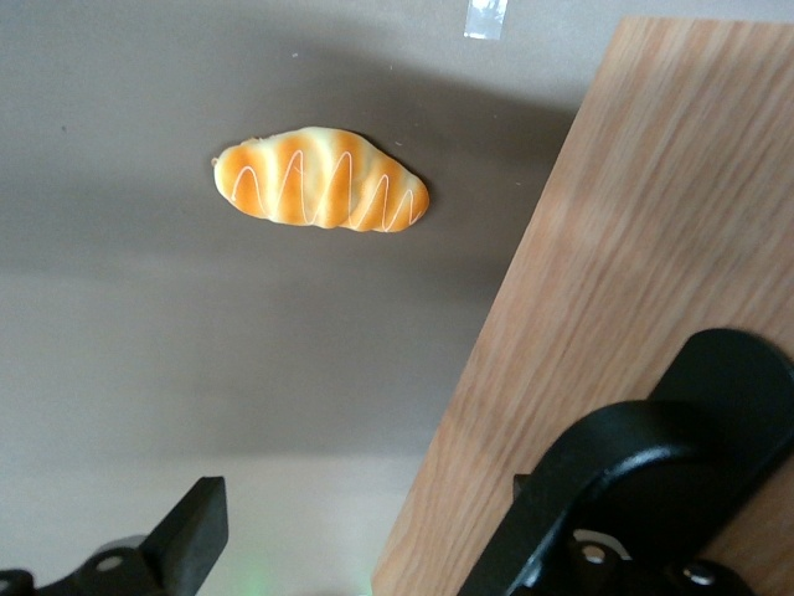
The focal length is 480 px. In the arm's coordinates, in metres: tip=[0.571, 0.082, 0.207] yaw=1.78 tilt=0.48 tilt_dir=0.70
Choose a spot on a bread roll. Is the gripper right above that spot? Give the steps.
Bread roll: at (324, 198)
Where the gripper would land: (308, 218)
Gap right in the image: about 0.009 m
Gap up in the image: about 0.027 m
Image right, in the arm's axes = (cos(yaw), sin(yaw)) = (cos(1.78), sin(1.78)) = (-0.208, 0.978)
Image up, in the arm's axes = (-sin(yaw), cos(yaw)) = (-0.978, -0.208)
Move = gap right * image right + gap up * image up = 0.009 * (-0.208, 0.978) + 0.027 * (-0.978, -0.208) = (-0.028, 0.003) m
Goal = tip + move = (0.571, 0.082) + (-0.028, 0.003) = (0.543, 0.085) m
Length of the move = sqrt((-0.028)^2 + 0.003^2) = 0.028 m
Lined up (within 0.02 m)? 0.028 >= 0.02, so no
